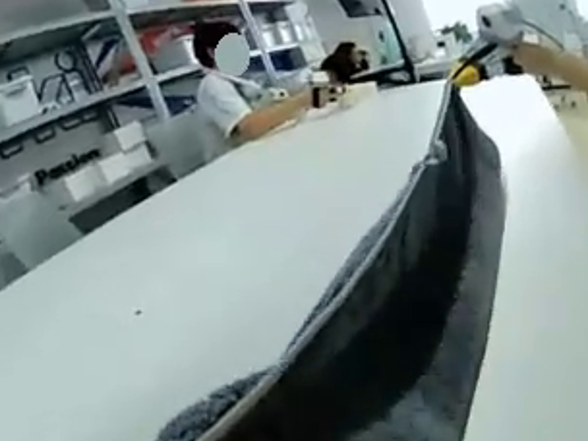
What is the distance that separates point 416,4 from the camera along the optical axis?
5046mm

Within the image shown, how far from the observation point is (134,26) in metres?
2.796

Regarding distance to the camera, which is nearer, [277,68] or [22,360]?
[22,360]

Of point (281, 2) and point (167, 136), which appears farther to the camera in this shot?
point (281, 2)

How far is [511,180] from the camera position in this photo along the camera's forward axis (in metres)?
0.591

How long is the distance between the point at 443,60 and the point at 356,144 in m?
2.602

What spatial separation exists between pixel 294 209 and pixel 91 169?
190.4cm

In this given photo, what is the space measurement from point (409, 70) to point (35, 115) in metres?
2.044

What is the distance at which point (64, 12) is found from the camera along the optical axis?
8.319 ft

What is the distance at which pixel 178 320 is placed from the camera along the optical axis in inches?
18.98

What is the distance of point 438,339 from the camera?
0.297m

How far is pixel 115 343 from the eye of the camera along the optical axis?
0.462 m

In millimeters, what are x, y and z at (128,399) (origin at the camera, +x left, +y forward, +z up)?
(160, 355, -179)

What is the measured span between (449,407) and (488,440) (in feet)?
0.128

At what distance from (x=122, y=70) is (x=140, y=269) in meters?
2.743

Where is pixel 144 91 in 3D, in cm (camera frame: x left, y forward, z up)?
(110.5, 290.7, 102.6)

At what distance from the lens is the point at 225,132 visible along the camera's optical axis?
1702 millimetres

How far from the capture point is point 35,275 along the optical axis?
85.5 cm

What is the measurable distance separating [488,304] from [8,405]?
0.552m

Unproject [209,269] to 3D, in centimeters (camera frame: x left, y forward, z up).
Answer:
(12.6, 59.8, -7.4)

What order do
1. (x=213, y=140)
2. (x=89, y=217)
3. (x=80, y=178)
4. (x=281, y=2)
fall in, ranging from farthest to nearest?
(x=281, y=2) → (x=89, y=217) → (x=80, y=178) → (x=213, y=140)

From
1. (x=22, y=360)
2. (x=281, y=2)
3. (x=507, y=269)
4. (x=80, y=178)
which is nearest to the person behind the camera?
(x=507, y=269)
